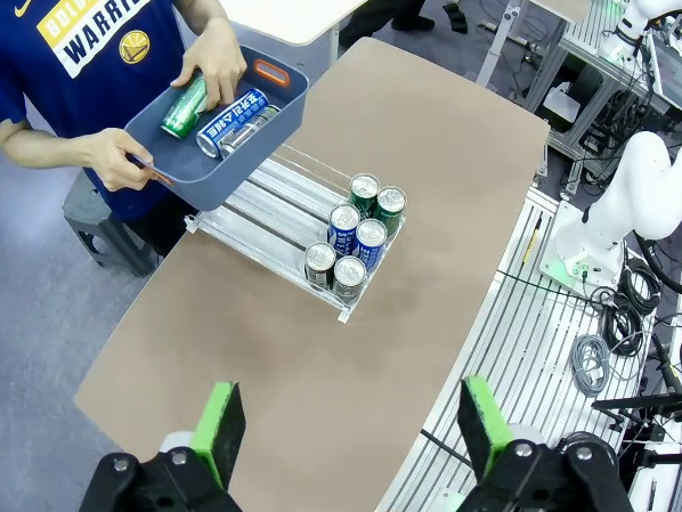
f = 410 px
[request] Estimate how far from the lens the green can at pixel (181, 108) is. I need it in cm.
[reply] 60.8cm
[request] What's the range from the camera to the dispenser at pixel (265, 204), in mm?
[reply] 838mm
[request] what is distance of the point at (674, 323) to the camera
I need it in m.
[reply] 0.897m
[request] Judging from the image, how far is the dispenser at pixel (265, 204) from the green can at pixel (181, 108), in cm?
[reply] 28.5cm
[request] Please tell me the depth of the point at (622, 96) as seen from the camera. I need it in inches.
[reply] 74.5in
